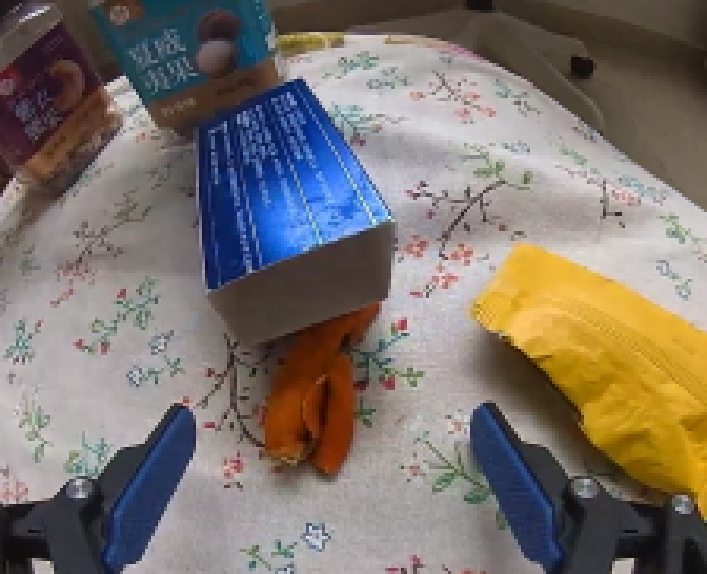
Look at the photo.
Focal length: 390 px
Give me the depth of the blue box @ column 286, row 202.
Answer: 11.1 cm
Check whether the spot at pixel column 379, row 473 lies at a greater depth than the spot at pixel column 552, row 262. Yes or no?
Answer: no
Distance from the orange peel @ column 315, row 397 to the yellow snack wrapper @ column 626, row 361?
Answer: 10.5 cm
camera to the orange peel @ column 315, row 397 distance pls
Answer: 11.5 cm
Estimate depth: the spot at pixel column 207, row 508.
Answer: 11.4 cm
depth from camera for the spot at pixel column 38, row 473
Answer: 12.2 cm
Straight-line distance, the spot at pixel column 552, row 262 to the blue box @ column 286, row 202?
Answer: 10.6 cm
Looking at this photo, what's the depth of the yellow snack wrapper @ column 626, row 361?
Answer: 10.5 cm
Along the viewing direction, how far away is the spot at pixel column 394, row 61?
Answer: 23.8 cm
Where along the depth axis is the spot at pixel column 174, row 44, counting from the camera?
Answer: 16.8 cm
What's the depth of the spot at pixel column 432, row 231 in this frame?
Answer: 16.4 cm
